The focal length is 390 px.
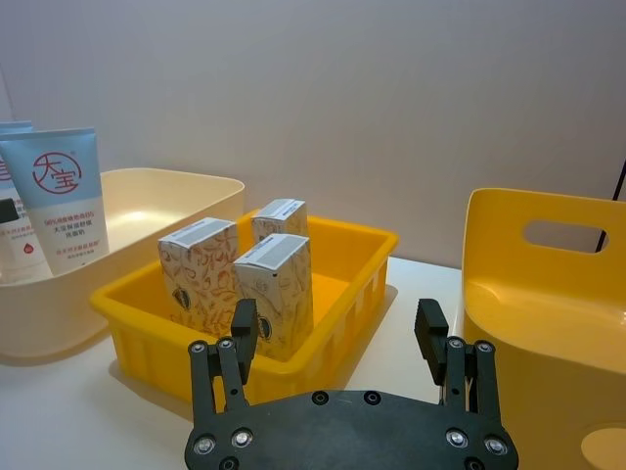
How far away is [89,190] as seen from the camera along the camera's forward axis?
373mm

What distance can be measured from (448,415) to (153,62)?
62.0 centimetres

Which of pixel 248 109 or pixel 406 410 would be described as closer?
pixel 406 410

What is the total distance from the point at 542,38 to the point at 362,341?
0.350 m

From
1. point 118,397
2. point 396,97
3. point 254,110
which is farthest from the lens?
point 254,110

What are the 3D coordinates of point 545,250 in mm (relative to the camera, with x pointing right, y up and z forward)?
(254, -17, 420)

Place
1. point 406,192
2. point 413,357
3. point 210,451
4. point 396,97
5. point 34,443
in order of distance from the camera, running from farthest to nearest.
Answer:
point 406,192, point 396,97, point 413,357, point 34,443, point 210,451

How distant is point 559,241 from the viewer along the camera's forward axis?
1.452ft

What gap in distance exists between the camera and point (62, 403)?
0.931 ft

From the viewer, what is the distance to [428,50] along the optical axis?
0.423 metres

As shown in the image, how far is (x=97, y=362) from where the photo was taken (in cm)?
32.2

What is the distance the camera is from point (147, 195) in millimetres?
634

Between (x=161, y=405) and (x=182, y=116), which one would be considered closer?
(x=161, y=405)

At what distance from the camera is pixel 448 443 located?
0.347 feet

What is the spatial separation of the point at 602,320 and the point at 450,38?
33.8 cm

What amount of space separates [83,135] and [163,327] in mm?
218

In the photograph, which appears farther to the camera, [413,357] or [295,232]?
[295,232]

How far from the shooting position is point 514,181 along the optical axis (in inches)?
17.25

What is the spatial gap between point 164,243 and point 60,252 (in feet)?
0.471

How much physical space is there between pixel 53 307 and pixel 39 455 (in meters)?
0.107

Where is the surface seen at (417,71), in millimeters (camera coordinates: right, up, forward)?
(117, 185, 436)

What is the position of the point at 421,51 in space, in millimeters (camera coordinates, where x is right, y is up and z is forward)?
(119, 205, 427)

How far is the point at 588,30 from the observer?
1.203 feet
